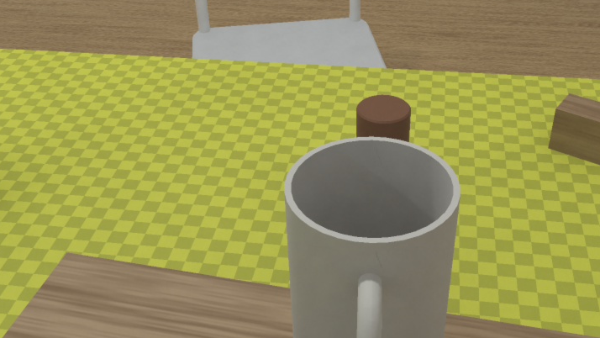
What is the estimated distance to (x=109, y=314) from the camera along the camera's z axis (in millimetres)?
430

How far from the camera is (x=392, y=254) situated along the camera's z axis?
30.4 cm

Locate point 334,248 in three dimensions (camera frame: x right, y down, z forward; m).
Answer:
(0.014, 0.033, 0.308)

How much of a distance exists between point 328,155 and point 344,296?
0.073m

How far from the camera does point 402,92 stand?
62.3 centimetres

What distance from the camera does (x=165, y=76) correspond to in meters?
0.661

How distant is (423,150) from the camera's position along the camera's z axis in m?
0.352

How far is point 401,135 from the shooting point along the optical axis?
443mm

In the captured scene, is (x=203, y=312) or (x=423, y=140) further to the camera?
(x=423, y=140)

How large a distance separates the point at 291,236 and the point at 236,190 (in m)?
0.195

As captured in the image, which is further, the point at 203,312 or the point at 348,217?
the point at 203,312

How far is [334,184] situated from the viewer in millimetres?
372

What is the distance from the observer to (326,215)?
0.380 m

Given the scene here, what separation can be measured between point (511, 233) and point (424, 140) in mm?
117

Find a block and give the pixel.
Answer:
[595,131]

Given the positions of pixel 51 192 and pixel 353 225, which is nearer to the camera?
pixel 353 225

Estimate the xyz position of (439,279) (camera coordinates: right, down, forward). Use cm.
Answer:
(6.2, 4.9, 32.9)

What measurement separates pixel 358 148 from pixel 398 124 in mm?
81
